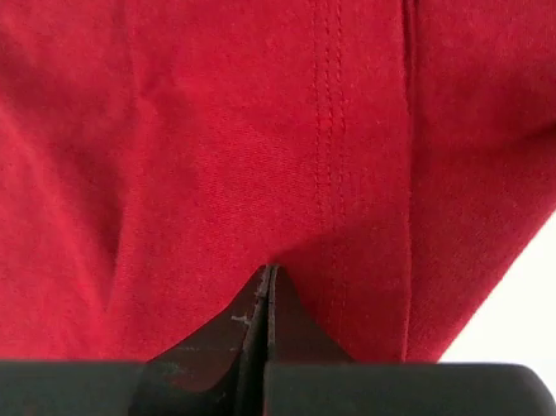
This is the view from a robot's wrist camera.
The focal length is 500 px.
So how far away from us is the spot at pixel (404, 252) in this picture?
13.1 centimetres
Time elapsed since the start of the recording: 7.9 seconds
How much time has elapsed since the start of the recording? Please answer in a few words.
7.9 seconds
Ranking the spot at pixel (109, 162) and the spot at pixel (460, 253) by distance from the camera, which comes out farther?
the spot at pixel (109, 162)
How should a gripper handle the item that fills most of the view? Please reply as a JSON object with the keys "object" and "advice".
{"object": "red fabric", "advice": "Pinch a fold or an edge gently and lift slowly, so that the material is neither snagged nor stretched."}
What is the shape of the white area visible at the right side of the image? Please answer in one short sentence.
The white area is roughly triangular.
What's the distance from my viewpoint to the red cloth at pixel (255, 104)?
13.7 centimetres
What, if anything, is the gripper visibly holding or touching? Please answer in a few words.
Nothing clearly held; fingertips are at red fabric.
